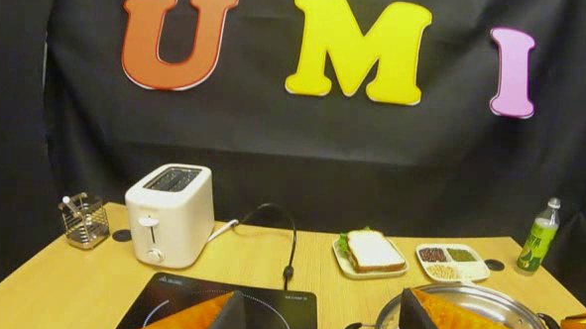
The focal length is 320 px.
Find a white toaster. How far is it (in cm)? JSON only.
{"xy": [169, 196], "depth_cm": 49.3}
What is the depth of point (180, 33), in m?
0.66
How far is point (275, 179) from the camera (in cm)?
79.7
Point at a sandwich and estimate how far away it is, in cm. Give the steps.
Pixel: (371, 253)
Edge pixels: (343, 251), (396, 249)
Size in the image = sqrt((396 - 343)**2 + (251 - 249)**2) = 53 px
Actual size ~ 11.4 cm
Depth = focal length * actual size / size in the image = 320 * 11.4 / 53 = 68.8 cm
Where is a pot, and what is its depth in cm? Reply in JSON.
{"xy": [481, 300], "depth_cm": 43.4}
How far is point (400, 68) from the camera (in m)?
0.76
